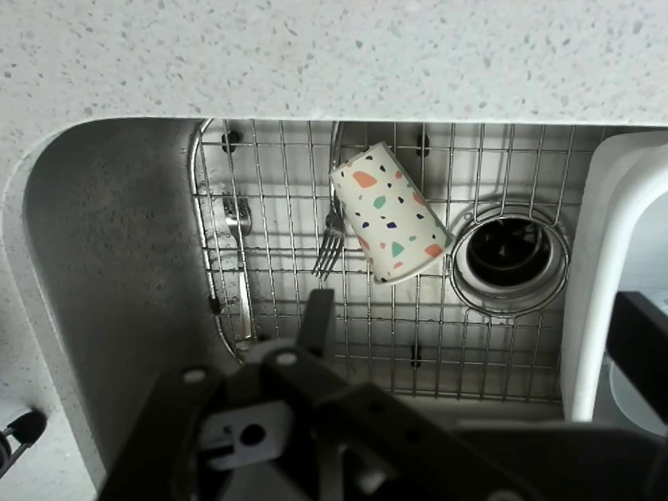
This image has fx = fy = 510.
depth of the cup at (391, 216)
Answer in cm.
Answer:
43.4cm
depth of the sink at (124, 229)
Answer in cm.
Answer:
45.8cm
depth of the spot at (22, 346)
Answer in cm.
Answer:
36.9cm
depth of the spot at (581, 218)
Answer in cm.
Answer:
43.5cm
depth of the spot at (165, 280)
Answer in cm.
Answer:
52.7cm
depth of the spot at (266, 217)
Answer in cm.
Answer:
55.6cm
